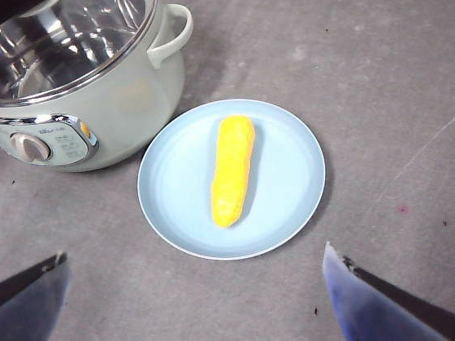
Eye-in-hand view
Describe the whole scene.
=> A round dish sits on a grey surface with a long yellow object resting on it. At the upper left is part of a pale electric cooker with a metal interior and a dial on its front. Two blurry gripper fingers show at the lower left and lower right.
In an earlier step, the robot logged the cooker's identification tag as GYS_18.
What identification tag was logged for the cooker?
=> The cooker's identification tag was logged as GYS_18.
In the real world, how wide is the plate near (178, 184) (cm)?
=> about 19.9 cm
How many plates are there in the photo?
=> There is one plate.
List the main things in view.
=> Cooker, blue plate, yellow object, gripper fingers
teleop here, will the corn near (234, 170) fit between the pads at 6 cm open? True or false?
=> true
